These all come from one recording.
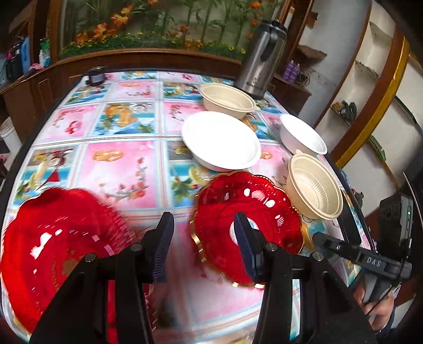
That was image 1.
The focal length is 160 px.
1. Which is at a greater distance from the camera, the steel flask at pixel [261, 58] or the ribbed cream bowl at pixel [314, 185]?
steel flask
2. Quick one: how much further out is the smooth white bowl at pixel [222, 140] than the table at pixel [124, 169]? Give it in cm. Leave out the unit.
7.9
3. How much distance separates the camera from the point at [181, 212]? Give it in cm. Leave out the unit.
20.7
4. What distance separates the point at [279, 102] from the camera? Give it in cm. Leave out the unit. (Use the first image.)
59.9
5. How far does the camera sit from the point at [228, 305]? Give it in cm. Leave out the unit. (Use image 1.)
14.1
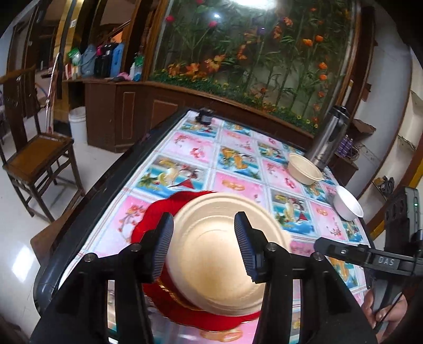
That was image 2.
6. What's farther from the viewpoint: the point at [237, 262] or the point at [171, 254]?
point at [237, 262]
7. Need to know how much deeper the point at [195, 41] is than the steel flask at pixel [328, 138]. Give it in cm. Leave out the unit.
52.2
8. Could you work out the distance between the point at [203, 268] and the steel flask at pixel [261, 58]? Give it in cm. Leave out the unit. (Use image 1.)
54.9
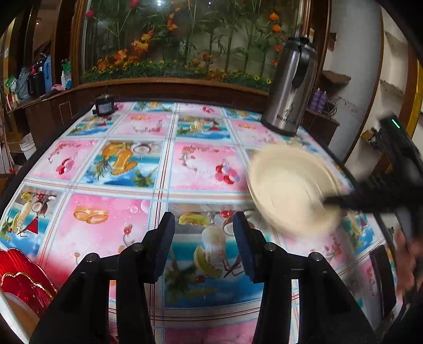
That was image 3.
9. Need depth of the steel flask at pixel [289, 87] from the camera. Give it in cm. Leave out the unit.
35.8
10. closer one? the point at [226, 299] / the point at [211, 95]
point at [226, 299]
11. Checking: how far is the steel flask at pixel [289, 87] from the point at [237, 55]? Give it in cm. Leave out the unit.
93.5
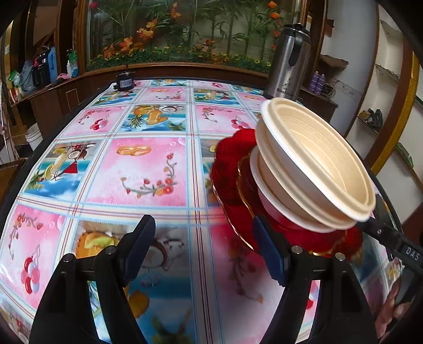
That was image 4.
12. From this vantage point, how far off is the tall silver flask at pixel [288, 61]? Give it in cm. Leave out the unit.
36.4
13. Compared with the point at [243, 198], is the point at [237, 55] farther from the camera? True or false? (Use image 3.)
true
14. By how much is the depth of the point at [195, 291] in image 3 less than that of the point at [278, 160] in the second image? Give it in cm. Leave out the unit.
42.5
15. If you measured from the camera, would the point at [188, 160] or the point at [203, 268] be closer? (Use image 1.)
point at [203, 268]
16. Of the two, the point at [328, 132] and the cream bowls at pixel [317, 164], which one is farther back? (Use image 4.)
point at [328, 132]
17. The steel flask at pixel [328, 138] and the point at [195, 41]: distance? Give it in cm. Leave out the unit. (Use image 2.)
124.5
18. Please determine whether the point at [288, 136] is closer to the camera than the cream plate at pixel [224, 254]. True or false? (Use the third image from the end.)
false
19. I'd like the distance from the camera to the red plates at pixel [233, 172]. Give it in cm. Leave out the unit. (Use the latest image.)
16.7
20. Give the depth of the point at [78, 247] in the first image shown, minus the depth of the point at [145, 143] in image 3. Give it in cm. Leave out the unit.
-16.4
